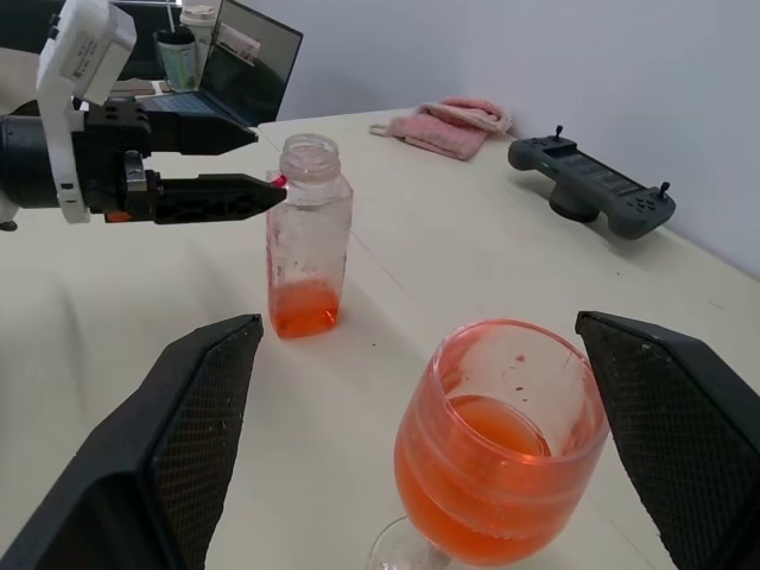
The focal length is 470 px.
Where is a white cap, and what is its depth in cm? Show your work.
Pixel: (207, 17)
Edges: (181, 16), (215, 16)
Span in the image = 215 − 181 = 34 px
Physical span ≈ 8.0 cm
Distance = focal length × physical span ÷ span in the image = 470 × 8.0 ÷ 34 = 110.6 cm
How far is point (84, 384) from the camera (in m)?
0.322
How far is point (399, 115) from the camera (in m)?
0.790
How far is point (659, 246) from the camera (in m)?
0.568
